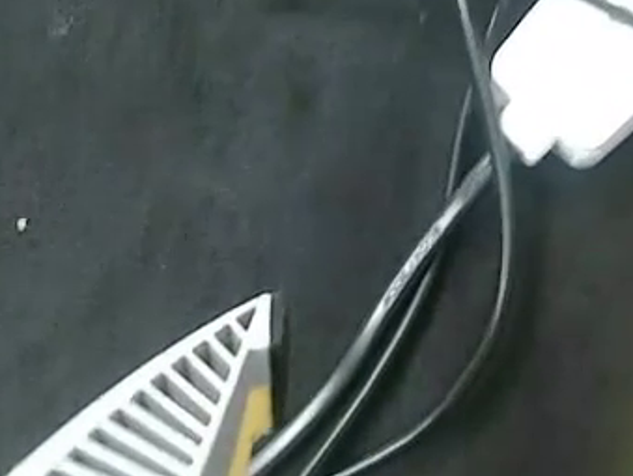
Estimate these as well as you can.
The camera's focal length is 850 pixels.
**Question:** Compute the depth of point (81, 19) in camera coordinates. In centimetres, please. Answer in a sentence.
**Answer:** I'd say 20.0 centimeters.

**Question:** Where along the depth axis is point (428, 294), counting from the camera? In centimetres, please. Answer in a sentence.
**Answer:** I'd estimate 17.4 centimeters.

**Question:** Quick one: depth of point (477, 338)? In centimetres, please. Answer in a sentence.
**Answer:** The depth is 17.1 centimeters.

